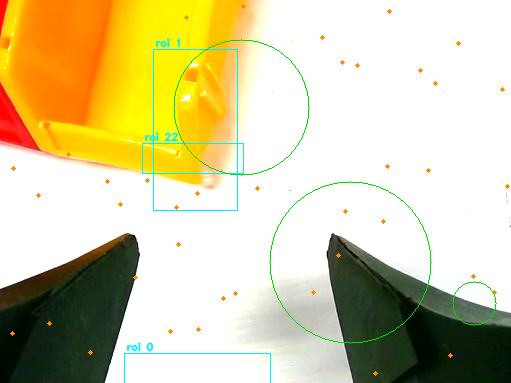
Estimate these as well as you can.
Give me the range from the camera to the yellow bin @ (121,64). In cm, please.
approx. 27.2 centimetres

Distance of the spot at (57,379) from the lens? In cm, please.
approx. 8.4 centimetres

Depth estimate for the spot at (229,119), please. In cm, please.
approx. 26.0 centimetres

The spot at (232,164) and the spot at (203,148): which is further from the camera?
the spot at (232,164)

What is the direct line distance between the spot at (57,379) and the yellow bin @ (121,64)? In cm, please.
approx. 24.3 centimetres

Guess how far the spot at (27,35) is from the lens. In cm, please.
approx. 20.5 centimetres

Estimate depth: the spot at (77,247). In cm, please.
approx. 27.2 centimetres

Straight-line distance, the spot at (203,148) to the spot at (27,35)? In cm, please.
approx. 12.1 centimetres

